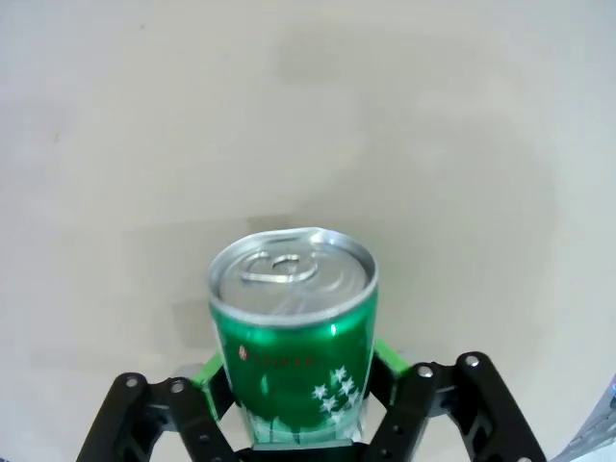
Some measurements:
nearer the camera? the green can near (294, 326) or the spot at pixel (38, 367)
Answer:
green can near (294, 326)
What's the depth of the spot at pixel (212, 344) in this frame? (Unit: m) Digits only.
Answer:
0.160
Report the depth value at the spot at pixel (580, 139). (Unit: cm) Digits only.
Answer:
12.7
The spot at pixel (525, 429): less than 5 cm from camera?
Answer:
no
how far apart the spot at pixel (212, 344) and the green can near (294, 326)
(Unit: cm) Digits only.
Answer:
9.2
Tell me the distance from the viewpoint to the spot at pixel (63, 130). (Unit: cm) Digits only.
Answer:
11.8
